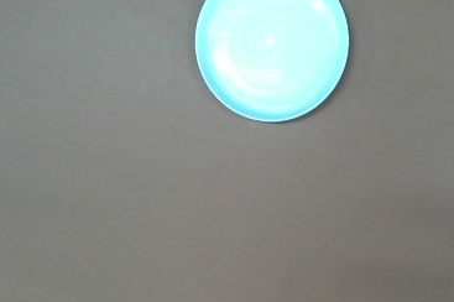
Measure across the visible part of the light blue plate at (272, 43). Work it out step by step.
Real size ≈ 18.4 cm
Edges: (196, 41), (348, 41)
Size in the image = 348 − 196 = 152 px
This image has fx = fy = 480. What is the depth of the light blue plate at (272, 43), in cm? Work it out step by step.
Depth = focal length × real size / size in the image = 480 × 18.4 / 152 = 58.1 cm
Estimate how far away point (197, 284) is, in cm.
65.1
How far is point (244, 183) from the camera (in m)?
0.622
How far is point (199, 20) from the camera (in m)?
0.574
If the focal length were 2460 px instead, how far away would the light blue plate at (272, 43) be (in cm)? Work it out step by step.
Depth = focal length × real size / size in the image = 2460 × 18.4 / 152 = 297.8 cm
